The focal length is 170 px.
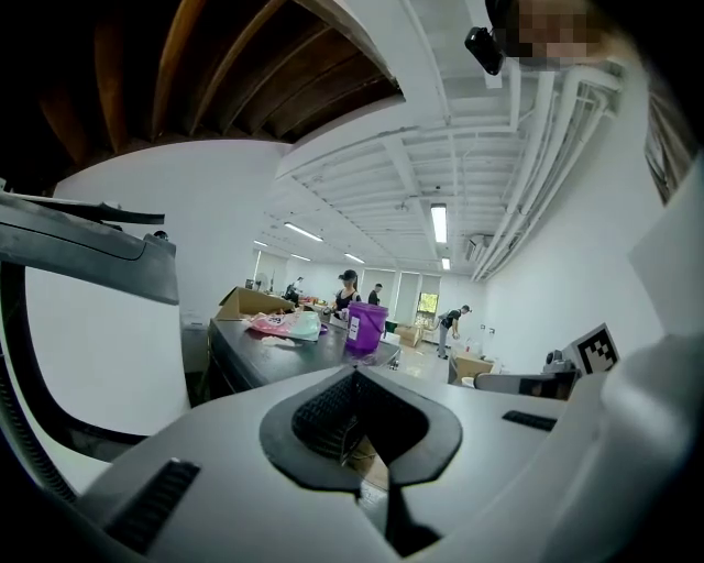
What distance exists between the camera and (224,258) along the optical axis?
49.16 inches

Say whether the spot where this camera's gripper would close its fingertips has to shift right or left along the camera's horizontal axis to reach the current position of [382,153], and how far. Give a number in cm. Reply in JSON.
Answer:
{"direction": "right", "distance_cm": 34.1}

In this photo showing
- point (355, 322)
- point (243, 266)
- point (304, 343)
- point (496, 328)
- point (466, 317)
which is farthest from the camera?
point (466, 317)

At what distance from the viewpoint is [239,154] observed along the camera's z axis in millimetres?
1087

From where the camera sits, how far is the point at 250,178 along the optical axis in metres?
1.267

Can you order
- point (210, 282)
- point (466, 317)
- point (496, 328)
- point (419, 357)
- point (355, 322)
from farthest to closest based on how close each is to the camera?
point (466, 317)
point (419, 357)
point (496, 328)
point (210, 282)
point (355, 322)

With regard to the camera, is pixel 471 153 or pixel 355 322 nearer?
pixel 355 322

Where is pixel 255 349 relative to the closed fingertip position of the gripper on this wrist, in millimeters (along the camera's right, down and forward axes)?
(-260, 117, 279)

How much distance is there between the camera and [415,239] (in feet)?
12.191

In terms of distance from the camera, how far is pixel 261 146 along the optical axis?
1228 mm

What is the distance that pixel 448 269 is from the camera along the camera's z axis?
4.359 m

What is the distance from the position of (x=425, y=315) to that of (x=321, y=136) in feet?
14.332

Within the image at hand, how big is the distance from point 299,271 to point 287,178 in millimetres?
2968

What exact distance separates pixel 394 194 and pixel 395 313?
3125 millimetres

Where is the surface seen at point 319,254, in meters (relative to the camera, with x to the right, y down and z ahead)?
(-0.918, -0.874, 4.734)

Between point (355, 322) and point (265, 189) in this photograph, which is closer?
point (355, 322)

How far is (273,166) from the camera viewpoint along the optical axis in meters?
1.433

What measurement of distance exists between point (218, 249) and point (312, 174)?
1.719 metres

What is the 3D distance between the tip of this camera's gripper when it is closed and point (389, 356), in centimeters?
51.2

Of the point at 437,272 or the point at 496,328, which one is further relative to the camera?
the point at 437,272

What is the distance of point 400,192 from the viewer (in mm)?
2227

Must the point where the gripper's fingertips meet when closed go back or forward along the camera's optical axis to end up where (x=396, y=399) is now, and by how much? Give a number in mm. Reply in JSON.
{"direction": "back", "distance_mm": 37}

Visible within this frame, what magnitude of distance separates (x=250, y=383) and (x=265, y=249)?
15.826ft

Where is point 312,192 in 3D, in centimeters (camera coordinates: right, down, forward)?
(-66.4, -159.7, 264.1)

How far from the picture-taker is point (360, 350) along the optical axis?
22.94 inches

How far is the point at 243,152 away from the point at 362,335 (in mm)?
1793

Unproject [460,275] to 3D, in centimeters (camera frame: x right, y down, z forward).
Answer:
(311.0, -26.2, 424.6)
